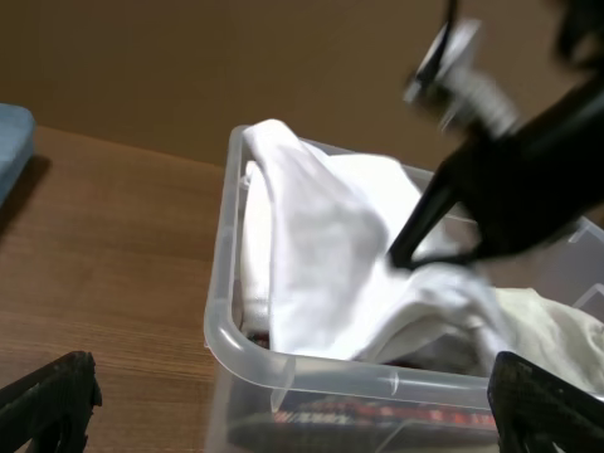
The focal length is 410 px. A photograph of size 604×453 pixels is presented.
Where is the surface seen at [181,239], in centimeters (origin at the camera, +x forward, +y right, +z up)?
(42.0, -12.4, -1.4)

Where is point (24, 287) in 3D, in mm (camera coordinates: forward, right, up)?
(309, -214, -47)

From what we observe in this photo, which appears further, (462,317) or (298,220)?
(298,220)

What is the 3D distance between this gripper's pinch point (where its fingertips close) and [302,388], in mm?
62

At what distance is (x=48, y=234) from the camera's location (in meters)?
0.369

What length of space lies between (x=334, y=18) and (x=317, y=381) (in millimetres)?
483

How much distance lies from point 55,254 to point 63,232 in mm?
36

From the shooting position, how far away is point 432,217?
0.241 metres

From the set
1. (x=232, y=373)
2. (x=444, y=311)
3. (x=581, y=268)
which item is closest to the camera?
(x=232, y=373)

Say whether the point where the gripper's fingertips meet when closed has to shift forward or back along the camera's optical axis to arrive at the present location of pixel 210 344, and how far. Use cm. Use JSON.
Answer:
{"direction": "forward", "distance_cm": 5.8}

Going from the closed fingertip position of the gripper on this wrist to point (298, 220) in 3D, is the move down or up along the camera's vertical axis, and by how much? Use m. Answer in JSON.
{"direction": "up", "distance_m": 0.037}

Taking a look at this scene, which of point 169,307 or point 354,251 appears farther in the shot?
point 169,307

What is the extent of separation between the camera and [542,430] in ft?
0.252

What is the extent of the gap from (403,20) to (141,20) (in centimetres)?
32.7

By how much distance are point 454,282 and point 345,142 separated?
1.404 ft

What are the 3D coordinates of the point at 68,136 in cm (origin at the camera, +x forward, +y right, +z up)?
(54.7, -31.7, 12.2)

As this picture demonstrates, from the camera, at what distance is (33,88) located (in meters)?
0.524

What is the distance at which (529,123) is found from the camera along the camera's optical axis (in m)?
0.201

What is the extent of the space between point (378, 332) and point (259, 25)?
1.476 ft

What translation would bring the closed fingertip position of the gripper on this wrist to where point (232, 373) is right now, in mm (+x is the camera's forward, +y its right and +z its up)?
(52, -23, -19)

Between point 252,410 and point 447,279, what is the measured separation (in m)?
0.114

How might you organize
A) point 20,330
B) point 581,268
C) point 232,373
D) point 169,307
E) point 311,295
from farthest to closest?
point 581,268 > point 169,307 > point 20,330 > point 311,295 > point 232,373

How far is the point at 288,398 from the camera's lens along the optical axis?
15.9cm

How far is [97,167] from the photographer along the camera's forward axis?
498mm

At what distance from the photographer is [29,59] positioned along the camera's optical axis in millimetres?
506

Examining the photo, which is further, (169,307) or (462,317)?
(169,307)

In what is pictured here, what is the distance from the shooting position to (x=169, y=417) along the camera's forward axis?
25.5 centimetres
